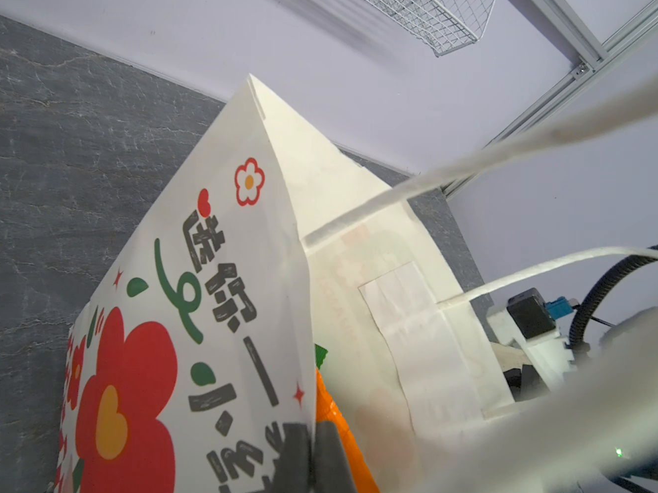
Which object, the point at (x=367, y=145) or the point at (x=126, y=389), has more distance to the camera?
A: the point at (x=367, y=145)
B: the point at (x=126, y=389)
A
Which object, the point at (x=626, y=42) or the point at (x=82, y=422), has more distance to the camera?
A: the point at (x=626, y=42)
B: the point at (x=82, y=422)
A
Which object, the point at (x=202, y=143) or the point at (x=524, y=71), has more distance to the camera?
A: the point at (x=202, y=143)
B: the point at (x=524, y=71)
B
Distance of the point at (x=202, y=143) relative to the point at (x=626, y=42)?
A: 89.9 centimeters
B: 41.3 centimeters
A
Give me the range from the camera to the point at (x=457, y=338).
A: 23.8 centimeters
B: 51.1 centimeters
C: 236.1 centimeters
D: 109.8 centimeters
A
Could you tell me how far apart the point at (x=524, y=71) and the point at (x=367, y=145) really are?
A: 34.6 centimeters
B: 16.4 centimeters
A
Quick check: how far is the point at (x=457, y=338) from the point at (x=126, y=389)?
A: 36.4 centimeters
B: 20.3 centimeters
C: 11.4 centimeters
B
